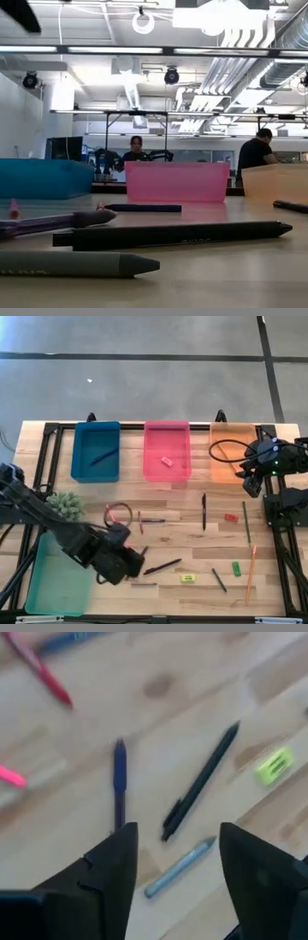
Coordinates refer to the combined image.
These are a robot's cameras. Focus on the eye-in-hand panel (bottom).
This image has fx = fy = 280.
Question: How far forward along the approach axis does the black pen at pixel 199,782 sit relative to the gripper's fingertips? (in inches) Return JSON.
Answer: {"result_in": 6.4}

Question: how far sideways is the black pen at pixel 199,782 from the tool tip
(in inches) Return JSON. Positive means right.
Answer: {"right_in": 1.2}

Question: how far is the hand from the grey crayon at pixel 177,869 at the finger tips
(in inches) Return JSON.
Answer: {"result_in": 6.5}

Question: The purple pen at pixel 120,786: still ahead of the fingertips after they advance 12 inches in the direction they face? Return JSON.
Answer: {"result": false}

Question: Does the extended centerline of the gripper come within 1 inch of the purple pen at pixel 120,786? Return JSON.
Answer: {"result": false}

